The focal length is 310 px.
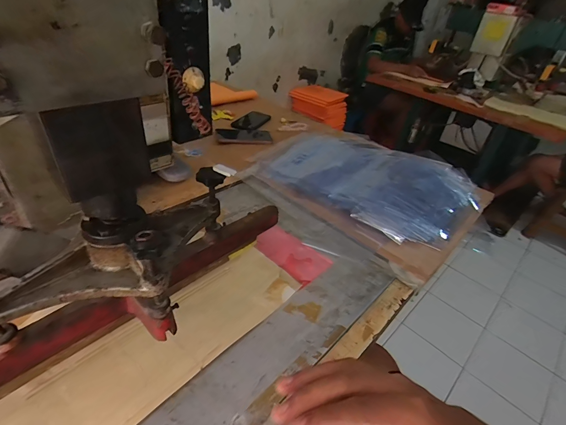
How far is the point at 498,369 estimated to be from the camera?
1.448 m

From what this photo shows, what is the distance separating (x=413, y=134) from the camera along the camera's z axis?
2634 millimetres

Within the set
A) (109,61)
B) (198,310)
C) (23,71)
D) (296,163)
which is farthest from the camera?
(296,163)

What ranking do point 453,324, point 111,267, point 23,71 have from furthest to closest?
1. point 453,324
2. point 111,267
3. point 23,71

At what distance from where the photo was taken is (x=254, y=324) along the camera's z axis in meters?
0.443

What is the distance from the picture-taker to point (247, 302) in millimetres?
476

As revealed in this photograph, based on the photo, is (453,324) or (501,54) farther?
(501,54)

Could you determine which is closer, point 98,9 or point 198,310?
point 98,9

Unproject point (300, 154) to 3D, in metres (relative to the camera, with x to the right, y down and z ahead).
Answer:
(0.049, -0.165, 0.886)

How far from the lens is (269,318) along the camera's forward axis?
1.491ft

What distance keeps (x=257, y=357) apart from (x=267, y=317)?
61mm

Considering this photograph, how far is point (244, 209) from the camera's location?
66.1cm

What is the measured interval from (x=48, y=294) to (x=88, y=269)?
1.50 inches

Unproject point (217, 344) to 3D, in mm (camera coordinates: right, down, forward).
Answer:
(-87, 175, 412)

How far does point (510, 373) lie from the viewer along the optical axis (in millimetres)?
1441

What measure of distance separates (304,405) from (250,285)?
284 mm

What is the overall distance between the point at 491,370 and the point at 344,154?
1317 millimetres

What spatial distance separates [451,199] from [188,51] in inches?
26.20

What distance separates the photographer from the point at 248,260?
1.783ft

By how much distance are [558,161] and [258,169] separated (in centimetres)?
247.3

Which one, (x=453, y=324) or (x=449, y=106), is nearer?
(x=453, y=324)

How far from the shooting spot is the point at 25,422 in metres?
0.325

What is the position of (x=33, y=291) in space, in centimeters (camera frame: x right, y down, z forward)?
(-22.7, 7.1, 28.3)
